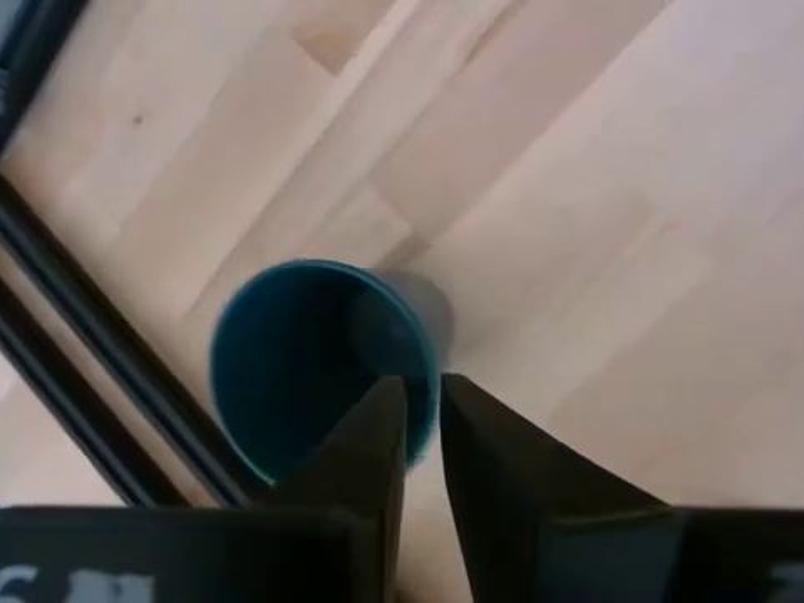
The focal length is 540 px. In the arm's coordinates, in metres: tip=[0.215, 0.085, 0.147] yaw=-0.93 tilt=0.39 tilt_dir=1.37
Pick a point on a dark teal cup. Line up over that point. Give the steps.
Dark teal cup: at (310, 377)
Spot straight below the gripper: (474, 328)
Gap right in the image ≈ -0.065 m
Gap up in the image ≈ -0.018 m
Image right, in the arm's axes = (cos(yaw), sin(yaw)) = (cos(-0.93), sin(-0.93)) = (0.598, -0.802)
Image up, in the arm's axes = (-sin(yaw), cos(yaw)) = (0.802, 0.598)
Move = gap right × image right + gap up × image up = -0.065 × (0.598, -0.802) + (-0.018) × (0.802, 0.598) = (-0.053, 0.041) m
Goal = tip + move = (0.215, 0.085) + (-0.053, 0.041) = (0.162, 0.126) m
Length of the move = √((-0.053)² + 0.041²) = 0.067 m
Lined up to begin with (within 0.02 m)? 0.067 ≥ 0.02, so no
